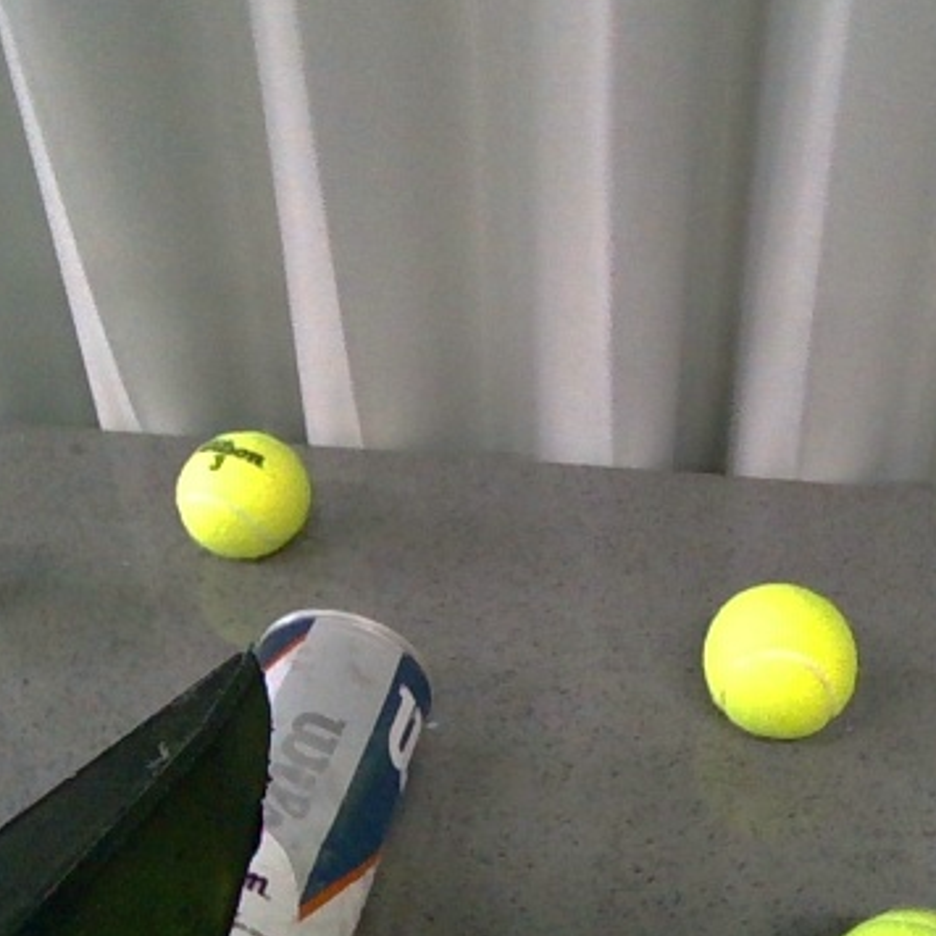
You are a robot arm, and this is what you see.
the can offset from the jaw tips along pointing direction: 218 millimetres
required lateral move for the can: left
